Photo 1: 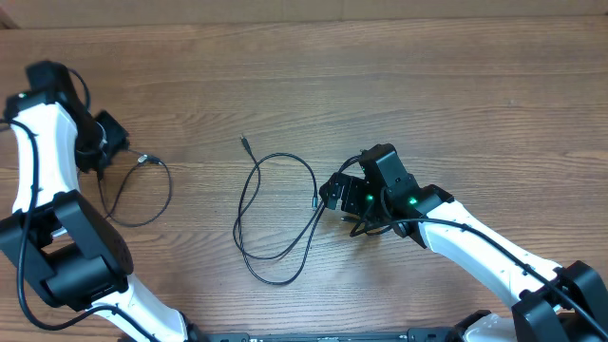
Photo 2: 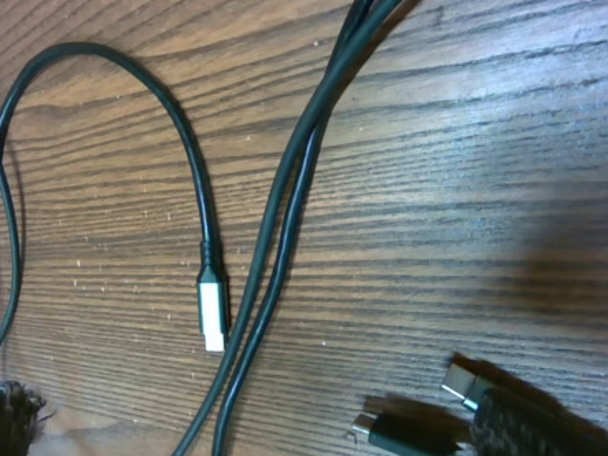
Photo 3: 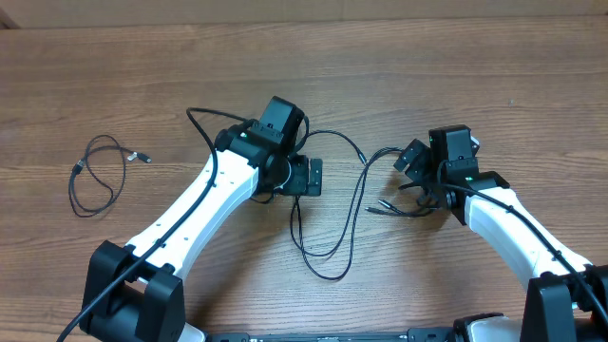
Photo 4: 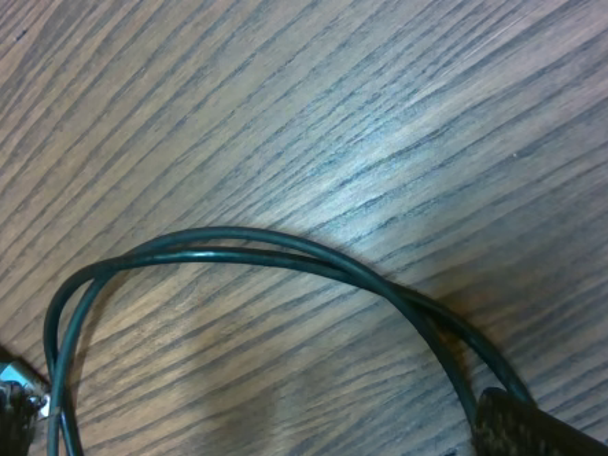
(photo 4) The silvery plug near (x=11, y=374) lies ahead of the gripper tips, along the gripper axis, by 75 mm.
